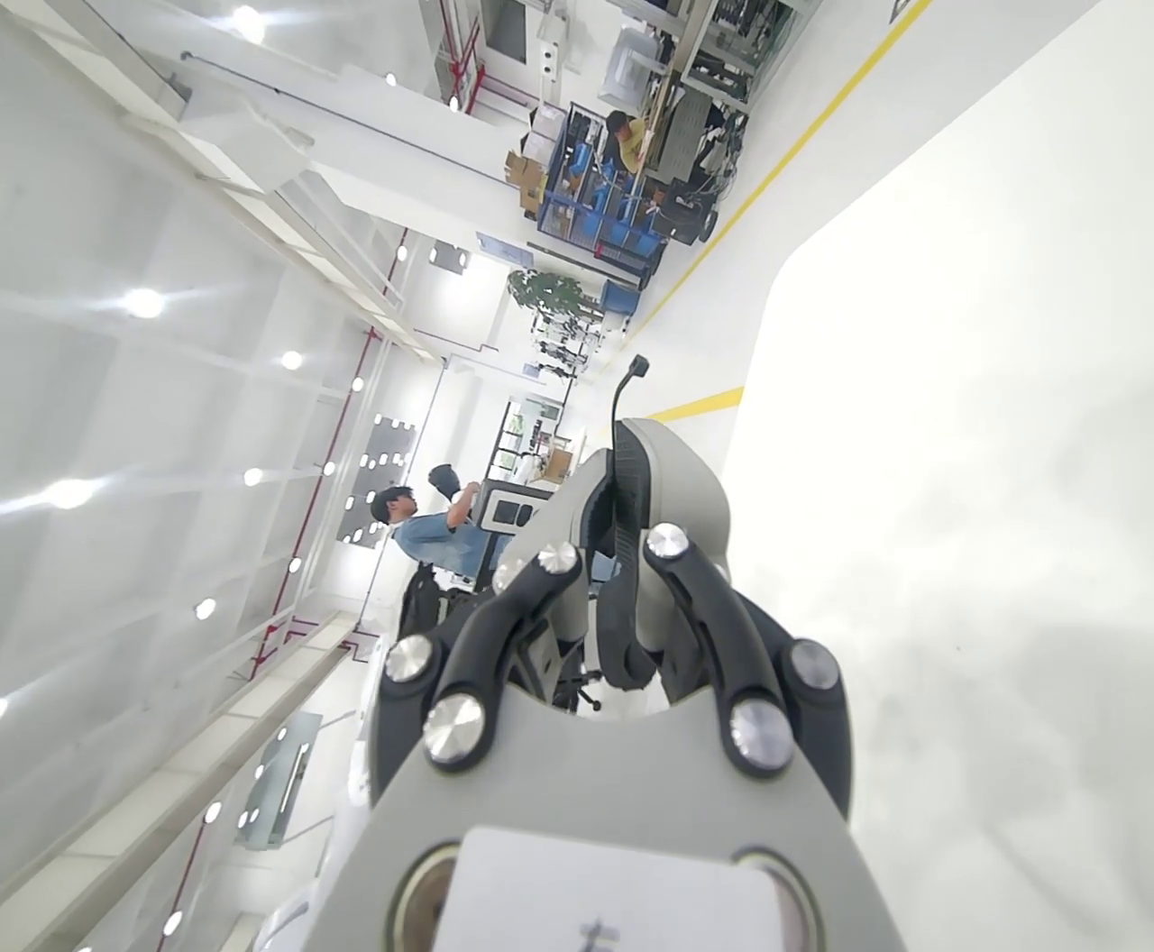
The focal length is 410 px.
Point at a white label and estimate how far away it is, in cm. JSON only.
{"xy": [523, 891], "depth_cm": 4.4}
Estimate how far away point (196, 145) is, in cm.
323.3
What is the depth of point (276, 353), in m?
4.816
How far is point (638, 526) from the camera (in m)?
0.105
